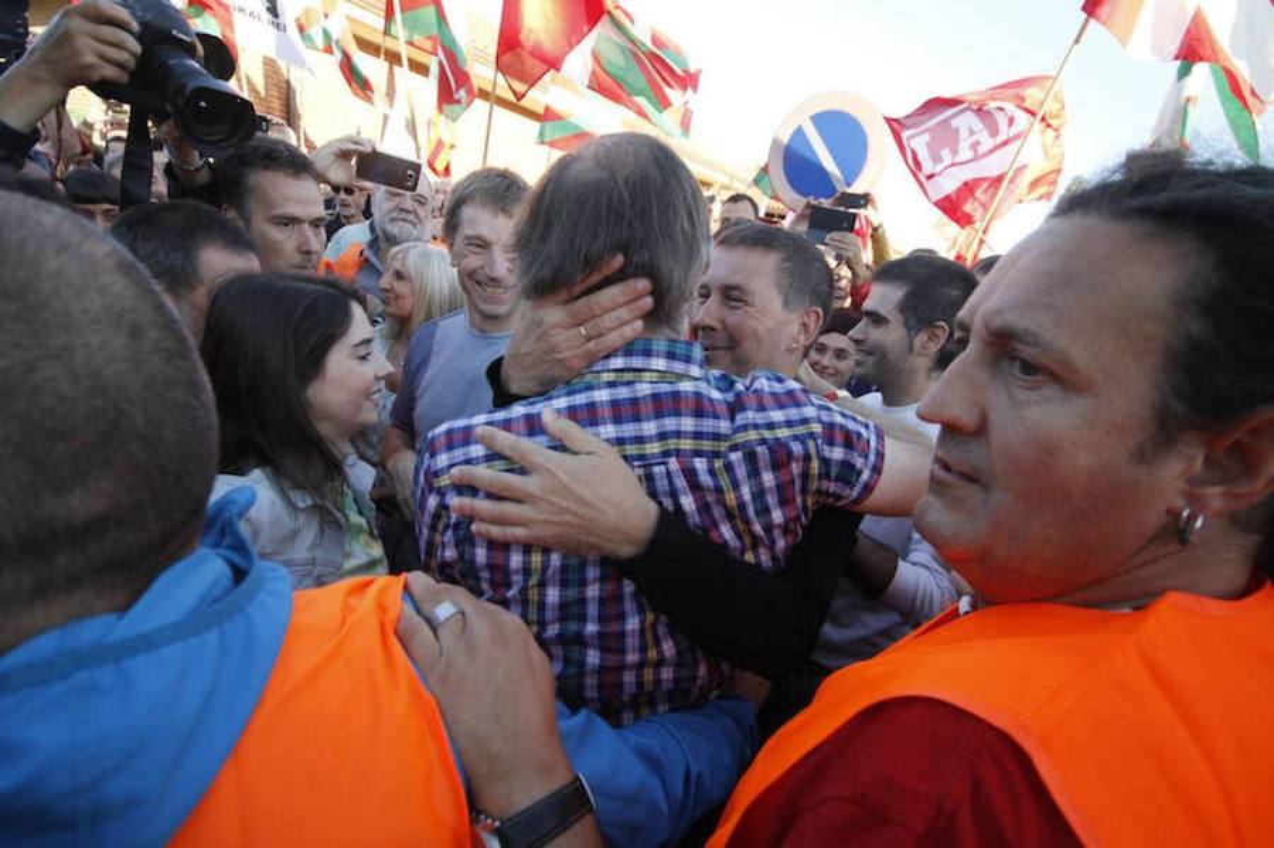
Input: Farther one, the man wearing white shirt at column 902, row 382 or the flagpole at column 1026, row 136?
A. the flagpole
B. the man wearing white shirt
Output: A. the flagpole
Input: will need to grip the flagpole at column 1026, row 136, how wide is it
Output: 2 centimetres.
Input: I'd like the distance from the camera to the smiling man in gray shirt at column 465, row 330.
A. 352 centimetres
B. 176 centimetres
Output: B. 176 centimetres
